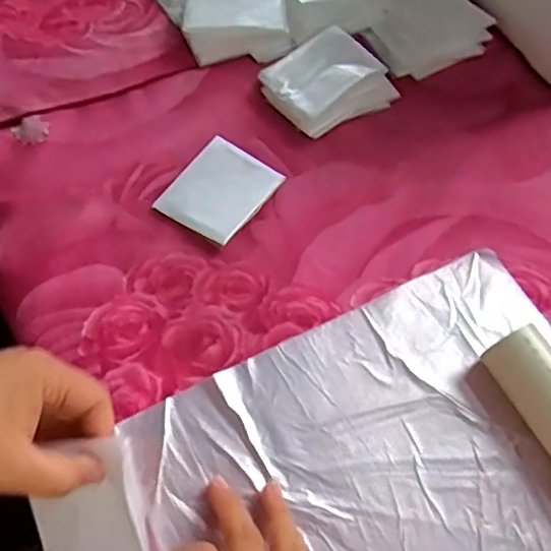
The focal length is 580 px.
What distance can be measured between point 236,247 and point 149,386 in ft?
0.375

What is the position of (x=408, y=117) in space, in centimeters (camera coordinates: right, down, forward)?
(11.0, -13.1, 48.0)

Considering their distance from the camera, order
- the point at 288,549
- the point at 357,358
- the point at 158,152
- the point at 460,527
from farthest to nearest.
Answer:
1. the point at 158,152
2. the point at 357,358
3. the point at 460,527
4. the point at 288,549

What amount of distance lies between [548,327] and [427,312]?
8.5 cm

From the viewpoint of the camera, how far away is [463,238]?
1.416 feet

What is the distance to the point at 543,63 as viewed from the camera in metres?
0.498

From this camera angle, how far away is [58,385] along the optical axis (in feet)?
0.936

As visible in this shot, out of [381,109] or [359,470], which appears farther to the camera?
[381,109]

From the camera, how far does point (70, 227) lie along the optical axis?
0.411 m

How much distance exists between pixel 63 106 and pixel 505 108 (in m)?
0.367

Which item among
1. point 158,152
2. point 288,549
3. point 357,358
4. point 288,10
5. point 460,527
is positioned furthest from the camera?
point 288,10

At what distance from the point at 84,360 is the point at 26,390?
100mm

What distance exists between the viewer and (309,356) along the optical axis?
37.8 centimetres

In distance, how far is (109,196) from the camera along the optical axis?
0.420 m

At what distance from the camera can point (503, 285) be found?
1.359 feet

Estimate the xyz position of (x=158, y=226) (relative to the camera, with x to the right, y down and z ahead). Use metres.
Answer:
(-0.085, -0.036, 0.419)

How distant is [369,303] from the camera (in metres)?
0.400

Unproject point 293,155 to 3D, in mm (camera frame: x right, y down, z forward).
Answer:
(14, -94, 455)

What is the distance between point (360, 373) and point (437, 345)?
58mm

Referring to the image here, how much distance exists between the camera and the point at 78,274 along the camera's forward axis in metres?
0.398

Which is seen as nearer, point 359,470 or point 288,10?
point 359,470

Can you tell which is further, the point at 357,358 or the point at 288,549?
the point at 357,358

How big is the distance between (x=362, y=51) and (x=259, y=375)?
0.281 meters
